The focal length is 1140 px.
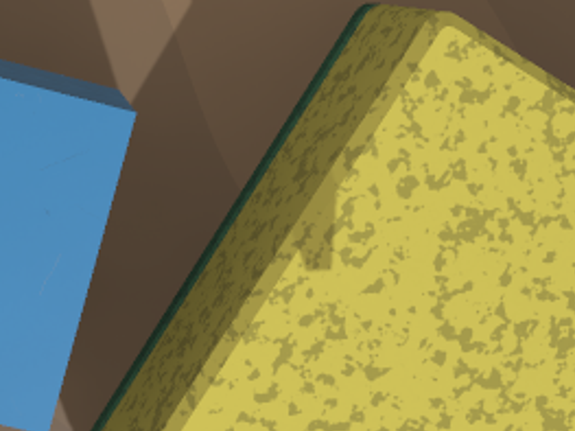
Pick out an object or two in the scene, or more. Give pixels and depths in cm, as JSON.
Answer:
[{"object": "sponge", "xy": [407, 355], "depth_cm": 18.6}]

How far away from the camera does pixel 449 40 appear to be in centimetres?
17.6

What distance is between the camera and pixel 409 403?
18.8cm

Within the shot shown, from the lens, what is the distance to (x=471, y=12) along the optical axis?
0.714ft

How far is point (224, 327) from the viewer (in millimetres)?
182

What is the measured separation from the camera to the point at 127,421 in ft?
0.657

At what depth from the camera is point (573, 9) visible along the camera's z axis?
0.728 ft
